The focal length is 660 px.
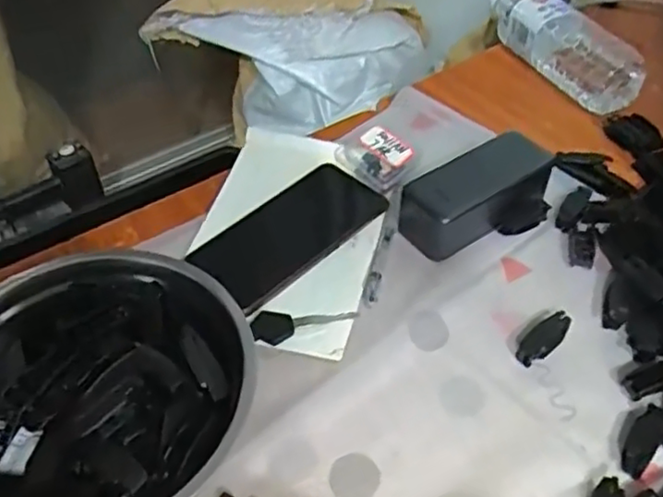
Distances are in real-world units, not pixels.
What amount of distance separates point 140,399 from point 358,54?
0.872m

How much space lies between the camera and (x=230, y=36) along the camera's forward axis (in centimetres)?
114.3

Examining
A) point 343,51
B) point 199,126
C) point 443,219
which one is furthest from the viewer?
point 199,126

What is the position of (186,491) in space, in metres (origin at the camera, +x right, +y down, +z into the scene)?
(-0.078, 0.130, 0.350)

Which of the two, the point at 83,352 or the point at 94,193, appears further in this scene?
the point at 94,193

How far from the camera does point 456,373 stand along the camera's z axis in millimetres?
461

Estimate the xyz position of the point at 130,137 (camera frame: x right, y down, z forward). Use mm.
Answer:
(-470, -260, 1535)

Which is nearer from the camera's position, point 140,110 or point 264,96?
point 264,96

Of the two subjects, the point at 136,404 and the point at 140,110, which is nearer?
the point at 136,404

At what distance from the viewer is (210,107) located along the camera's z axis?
4.660 ft

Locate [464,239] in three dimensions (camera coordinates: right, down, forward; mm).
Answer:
(106, -7, 524)

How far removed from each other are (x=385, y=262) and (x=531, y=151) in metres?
0.151

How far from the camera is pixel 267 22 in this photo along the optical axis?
3.684 ft

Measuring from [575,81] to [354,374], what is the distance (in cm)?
40.0

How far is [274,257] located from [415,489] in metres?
0.350

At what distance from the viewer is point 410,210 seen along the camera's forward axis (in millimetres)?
529

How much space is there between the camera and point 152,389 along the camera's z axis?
0.385 metres

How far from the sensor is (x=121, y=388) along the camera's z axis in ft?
1.224

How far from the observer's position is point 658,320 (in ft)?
1.497

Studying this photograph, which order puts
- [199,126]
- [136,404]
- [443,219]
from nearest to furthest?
1. [136,404]
2. [443,219]
3. [199,126]

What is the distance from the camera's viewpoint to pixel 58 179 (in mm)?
1152

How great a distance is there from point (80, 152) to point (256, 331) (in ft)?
2.612

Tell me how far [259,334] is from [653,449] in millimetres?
272
